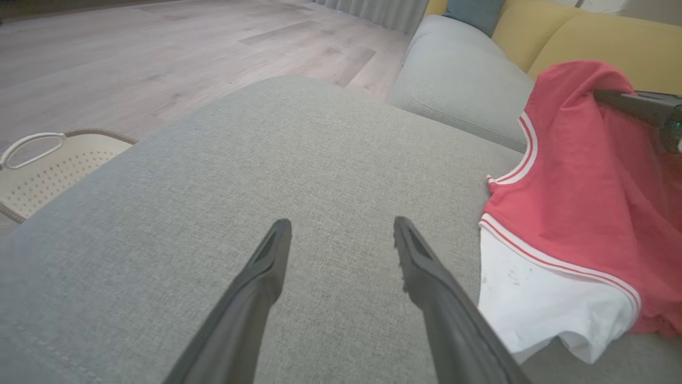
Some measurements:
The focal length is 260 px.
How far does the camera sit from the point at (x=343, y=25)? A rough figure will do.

2613mm

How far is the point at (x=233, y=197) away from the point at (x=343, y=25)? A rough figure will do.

3005mm

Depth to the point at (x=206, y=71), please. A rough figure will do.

1182mm

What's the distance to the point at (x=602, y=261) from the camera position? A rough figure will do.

212mm

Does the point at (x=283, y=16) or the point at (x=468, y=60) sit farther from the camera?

The point at (x=283, y=16)

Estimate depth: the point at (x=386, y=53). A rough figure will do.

2228mm

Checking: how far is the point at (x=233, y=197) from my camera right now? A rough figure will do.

217mm

